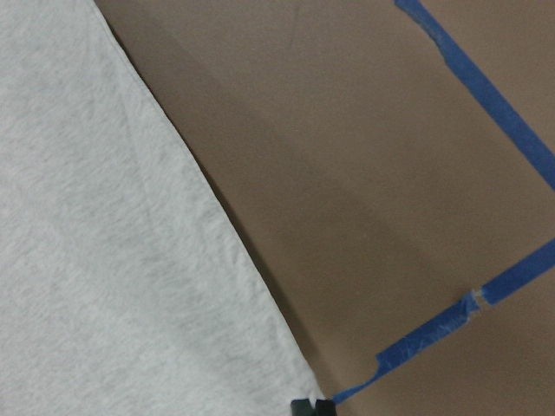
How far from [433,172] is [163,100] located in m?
0.154

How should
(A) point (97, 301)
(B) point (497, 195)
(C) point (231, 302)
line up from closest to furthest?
1. (B) point (497, 195)
2. (C) point (231, 302)
3. (A) point (97, 301)

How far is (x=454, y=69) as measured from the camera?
19.9 centimetres

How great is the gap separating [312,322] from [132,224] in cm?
11.7

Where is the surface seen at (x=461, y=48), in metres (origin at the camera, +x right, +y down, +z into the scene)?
(0.091, -0.078, 0.198)

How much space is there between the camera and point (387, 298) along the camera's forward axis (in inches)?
7.89

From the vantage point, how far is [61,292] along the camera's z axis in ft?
0.792

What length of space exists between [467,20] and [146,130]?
18.0 centimetres

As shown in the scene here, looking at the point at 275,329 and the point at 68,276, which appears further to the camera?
the point at 68,276

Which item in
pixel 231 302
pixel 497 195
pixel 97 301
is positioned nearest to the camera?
pixel 497 195

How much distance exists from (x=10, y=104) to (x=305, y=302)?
0.734 ft

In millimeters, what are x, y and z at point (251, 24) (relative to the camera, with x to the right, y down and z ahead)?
(-15, -102, 223)

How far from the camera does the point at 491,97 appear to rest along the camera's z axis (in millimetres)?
194

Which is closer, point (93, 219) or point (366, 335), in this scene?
point (366, 335)

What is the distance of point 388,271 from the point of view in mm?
201

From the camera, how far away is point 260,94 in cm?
22.0

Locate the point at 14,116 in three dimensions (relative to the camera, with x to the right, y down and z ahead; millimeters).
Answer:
(-169, -58, 255)

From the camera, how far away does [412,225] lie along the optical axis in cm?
19.9

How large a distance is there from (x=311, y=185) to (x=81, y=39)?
0.169 m

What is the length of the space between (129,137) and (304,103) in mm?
104

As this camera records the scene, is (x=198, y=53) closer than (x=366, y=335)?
No

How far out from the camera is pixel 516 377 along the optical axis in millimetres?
186

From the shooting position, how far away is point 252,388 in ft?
0.655
